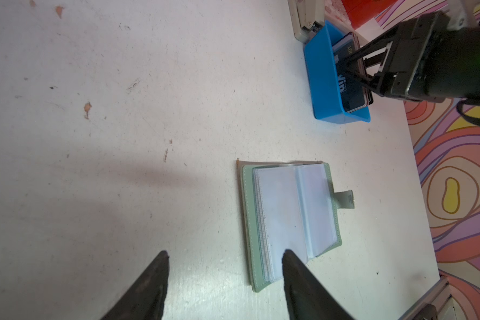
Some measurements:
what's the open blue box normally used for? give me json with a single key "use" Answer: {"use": "holding or storing small items"}
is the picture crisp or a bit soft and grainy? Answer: a bit soft and grainy
How much up-down offset separates the spot at (350, 89) from the TCP's approach line in the tool frame? Answer: Up: 0.056 meters
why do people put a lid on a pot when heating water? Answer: it keeps the heat in so the water boils faster.
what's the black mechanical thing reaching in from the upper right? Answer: a robot arm's gripper
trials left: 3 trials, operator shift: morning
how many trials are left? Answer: 3 trials
Say whether the arm needs to shift left or right to align with the spot at (350, 89). Answer: Right
